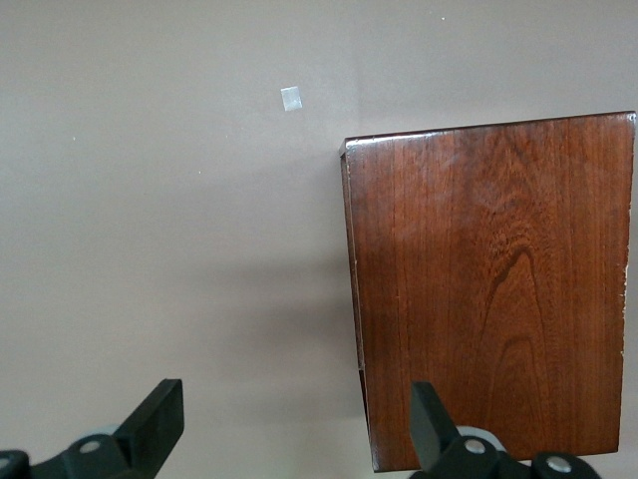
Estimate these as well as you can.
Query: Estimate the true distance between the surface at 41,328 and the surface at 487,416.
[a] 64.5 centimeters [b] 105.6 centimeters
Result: a
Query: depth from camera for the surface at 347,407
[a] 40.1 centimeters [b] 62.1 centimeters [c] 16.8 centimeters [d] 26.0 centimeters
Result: b
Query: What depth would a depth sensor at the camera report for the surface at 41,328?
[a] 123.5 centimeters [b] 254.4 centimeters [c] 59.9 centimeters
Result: c
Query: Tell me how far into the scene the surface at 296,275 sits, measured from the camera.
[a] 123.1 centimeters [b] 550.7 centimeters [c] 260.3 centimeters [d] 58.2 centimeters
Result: d
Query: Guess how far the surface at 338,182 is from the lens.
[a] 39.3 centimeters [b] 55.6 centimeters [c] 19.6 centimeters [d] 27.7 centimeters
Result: b
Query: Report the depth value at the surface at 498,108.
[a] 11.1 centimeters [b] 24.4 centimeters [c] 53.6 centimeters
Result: c
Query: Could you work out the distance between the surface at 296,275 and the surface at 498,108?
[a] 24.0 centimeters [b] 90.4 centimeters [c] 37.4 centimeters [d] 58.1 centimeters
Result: c
